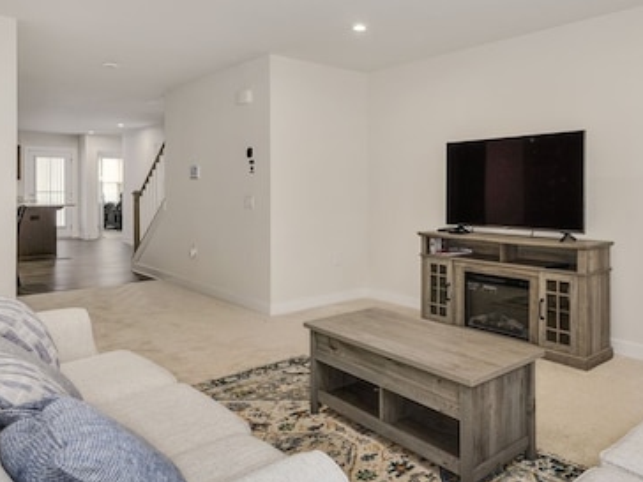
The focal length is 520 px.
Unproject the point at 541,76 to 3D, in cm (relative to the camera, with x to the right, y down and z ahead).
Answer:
(175, -130, 389)

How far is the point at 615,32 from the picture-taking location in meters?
3.39

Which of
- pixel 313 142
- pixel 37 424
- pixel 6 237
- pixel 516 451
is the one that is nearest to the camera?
pixel 37 424

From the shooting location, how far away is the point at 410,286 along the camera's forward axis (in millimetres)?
5188

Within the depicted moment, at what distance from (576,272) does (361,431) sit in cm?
180

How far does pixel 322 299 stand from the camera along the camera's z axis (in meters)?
5.38

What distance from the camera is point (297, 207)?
5.17 m

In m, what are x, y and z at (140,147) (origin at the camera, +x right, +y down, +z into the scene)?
(-3.44, -1.85, 10.81)

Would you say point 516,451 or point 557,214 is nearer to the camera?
point 516,451

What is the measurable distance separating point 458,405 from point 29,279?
672 cm

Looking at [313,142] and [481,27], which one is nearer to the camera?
[481,27]

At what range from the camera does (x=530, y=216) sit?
378cm

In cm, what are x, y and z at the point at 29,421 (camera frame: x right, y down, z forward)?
(-55, 34, 112)

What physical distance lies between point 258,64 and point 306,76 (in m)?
0.46

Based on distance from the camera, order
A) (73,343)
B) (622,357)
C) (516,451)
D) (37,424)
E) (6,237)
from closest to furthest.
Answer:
(37,424), (516,451), (73,343), (622,357), (6,237)

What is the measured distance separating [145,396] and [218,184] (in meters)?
4.00

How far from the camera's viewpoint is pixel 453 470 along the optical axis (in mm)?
1959

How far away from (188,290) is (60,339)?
387cm

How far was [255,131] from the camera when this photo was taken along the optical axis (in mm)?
5134

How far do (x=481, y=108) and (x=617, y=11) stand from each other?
1307 millimetres

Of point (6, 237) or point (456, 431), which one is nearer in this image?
point (456, 431)

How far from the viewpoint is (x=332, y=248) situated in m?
5.46

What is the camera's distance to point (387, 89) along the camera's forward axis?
534 centimetres
